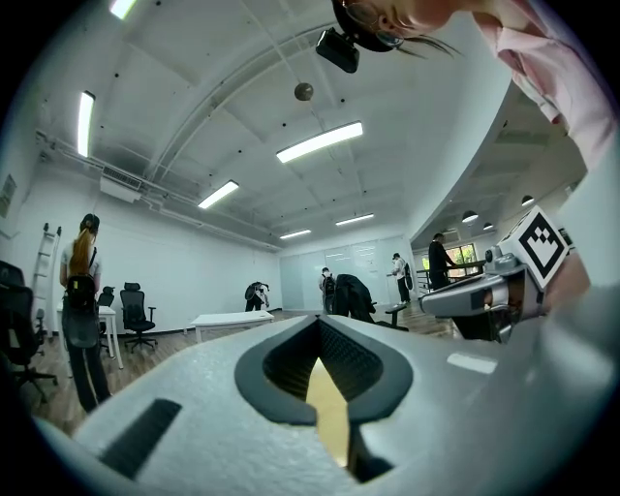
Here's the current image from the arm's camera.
1. I'd like the distance from the camera to the spot at pixel 380,216. Use feet. Return JSON.
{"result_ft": 16.6}
2. Which is closer: the spot at pixel 226,207, the spot at pixel 291,272? Return JSON.
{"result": "spot at pixel 226,207"}
3. Which of the spot at pixel 331,179 or the spot at pixel 428,164 is the shorter distance from the camera? Return JSON.
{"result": "spot at pixel 428,164"}
4. Is the spot at pixel 195,165 or the spot at pixel 231,306 the nearer one? Return JSON.
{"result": "spot at pixel 195,165"}
5. If you stretched a string from the spot at pixel 291,272 straight to the spot at pixel 380,216, how long would it be? Use feet. Return JSON.
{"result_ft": 13.3}
6. Compute the norm of the vector from the spot at pixel 231,306 to the spot at pixel 428,164. Use feet. Return JSON.
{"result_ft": 19.4}
